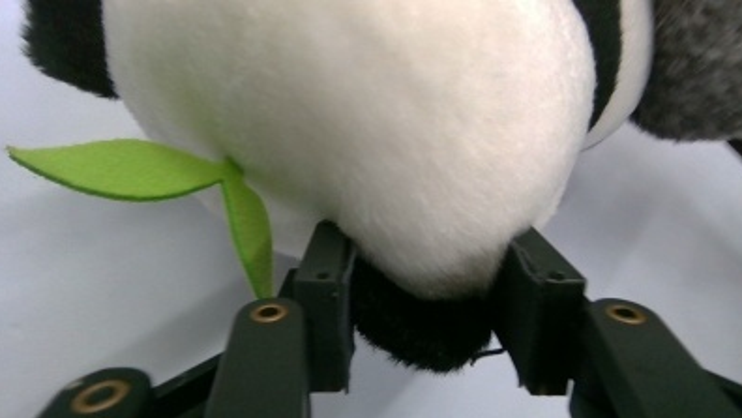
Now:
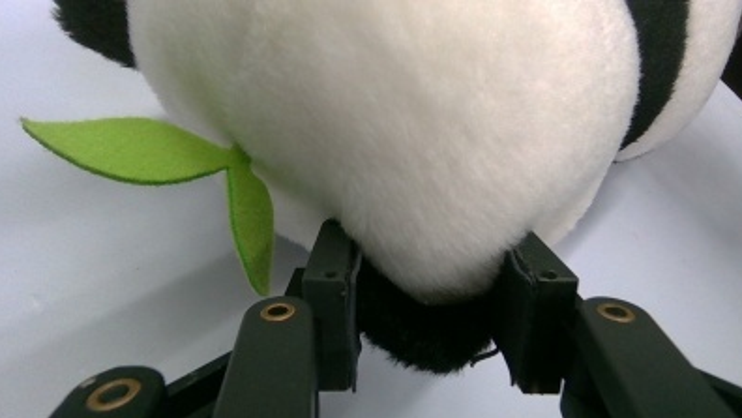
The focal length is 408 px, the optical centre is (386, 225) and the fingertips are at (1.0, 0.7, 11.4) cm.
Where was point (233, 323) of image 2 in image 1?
[223, 333]
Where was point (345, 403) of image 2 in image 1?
[338, 406]
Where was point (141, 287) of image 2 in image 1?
[136, 324]
